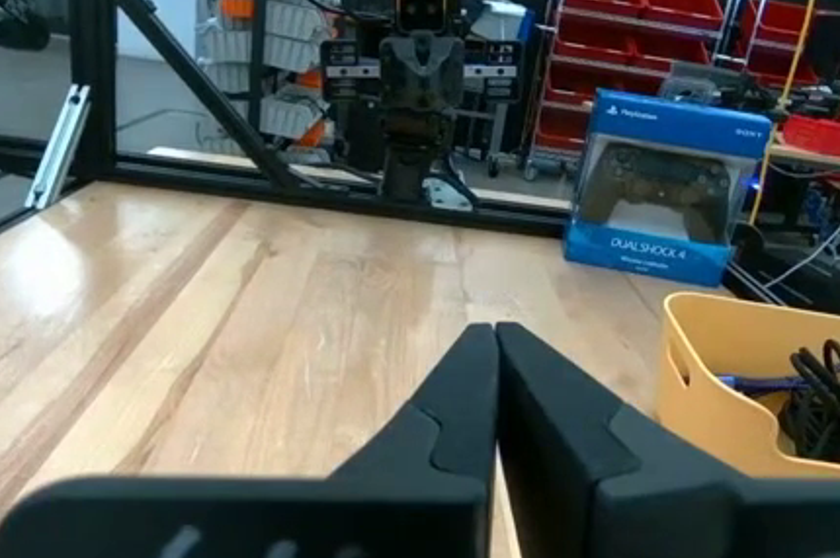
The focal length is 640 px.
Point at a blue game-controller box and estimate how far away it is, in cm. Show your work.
Position in the image: (674, 151)
Edges: (650, 274), (684, 104)
Apparent size = √((684 - 650)² + (274 - 104)²) = 173 px
Physical size ≈ 18.3 cm
Distance from the camera = focal length · physical size / apparent size = 640 · 18.3 / 173 = 67.7 cm
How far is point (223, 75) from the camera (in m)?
2.71
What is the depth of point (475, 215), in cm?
75.6
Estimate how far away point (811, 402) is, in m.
0.39
